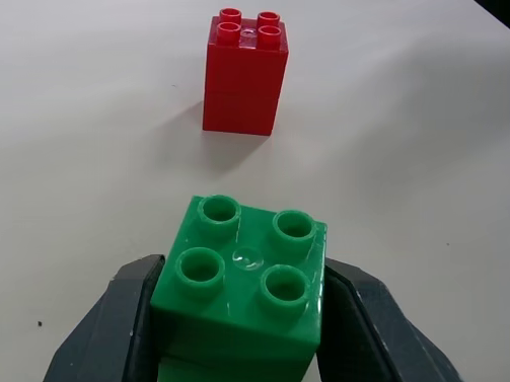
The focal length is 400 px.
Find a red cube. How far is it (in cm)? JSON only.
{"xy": [244, 73], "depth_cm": 16.4}
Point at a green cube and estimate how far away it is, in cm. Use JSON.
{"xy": [242, 298], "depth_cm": 7.7}
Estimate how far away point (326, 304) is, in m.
0.087
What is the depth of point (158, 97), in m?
0.204
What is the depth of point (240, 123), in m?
0.181
